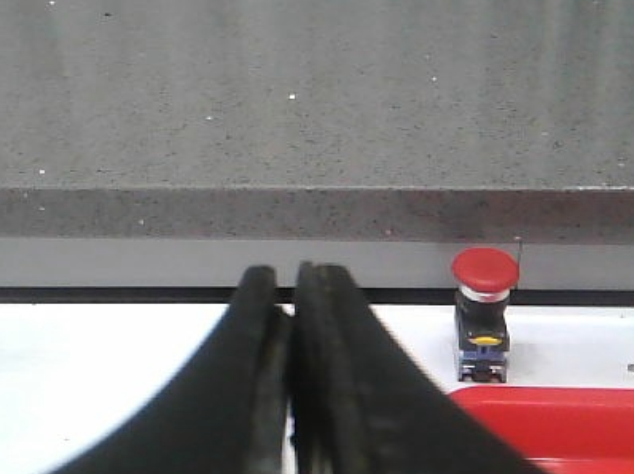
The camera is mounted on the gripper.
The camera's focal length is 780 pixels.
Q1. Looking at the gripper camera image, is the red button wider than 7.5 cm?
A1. No.

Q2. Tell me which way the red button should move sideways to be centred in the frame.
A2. Left.

